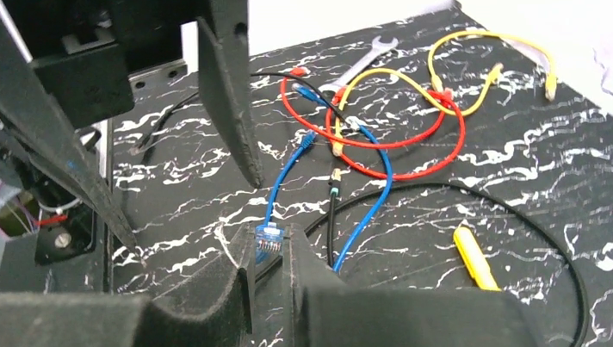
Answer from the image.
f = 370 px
Prompt: Check whether the spot at pixel (77, 254) lies at a greater depth than the spot at pixel (89, 181).
Response: Yes

Prompt: Measure the straight-line distance from the spot at pixel (517, 65) to the spot at pixel (403, 22). (Unit: mm)
Response: 237 millimetres

Prompt: At what distance from the camera does the spot at pixel (462, 94) appear in mm?
Response: 599 millimetres

Prompt: Which sits further from the lens, the spot at pixel (517, 65) or the spot at pixel (386, 232)?
Response: The spot at pixel (517, 65)

Prompt: Would you say the spot at pixel (324, 133) lies more than 900 millimetres from where the camera is?
Response: No

Prompt: Compute the depth of the spot at pixel (403, 22) in camera coordinates. (Unit: mm)
Response: 767 millimetres

